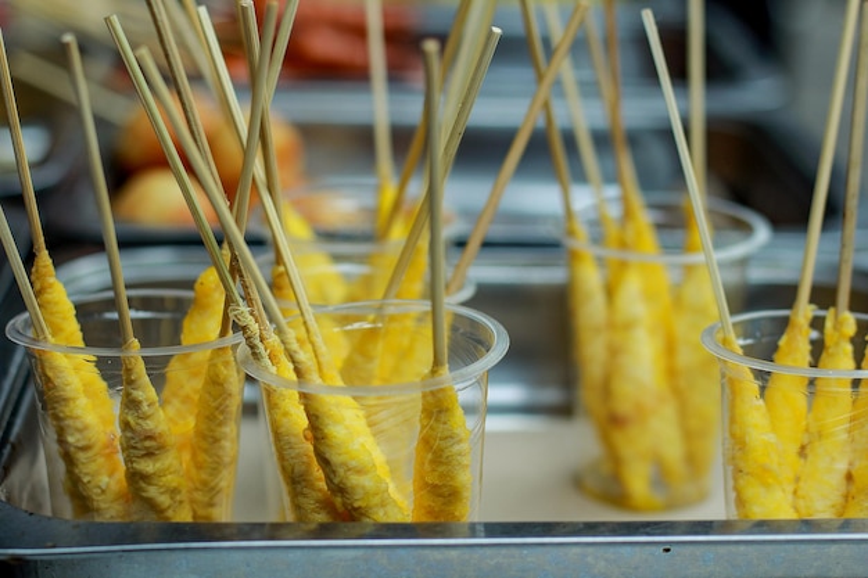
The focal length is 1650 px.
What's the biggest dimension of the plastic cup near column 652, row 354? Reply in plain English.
It's 13.2 centimeters long.

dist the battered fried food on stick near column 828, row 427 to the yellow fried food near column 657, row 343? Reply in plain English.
Looks like 14.5 centimeters.

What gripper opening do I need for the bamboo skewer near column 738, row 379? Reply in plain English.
Around 0.4 centimeters, I'd say.

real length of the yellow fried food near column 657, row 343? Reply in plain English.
I make the yellow fried food near column 657, row 343 about 12.2 centimeters.

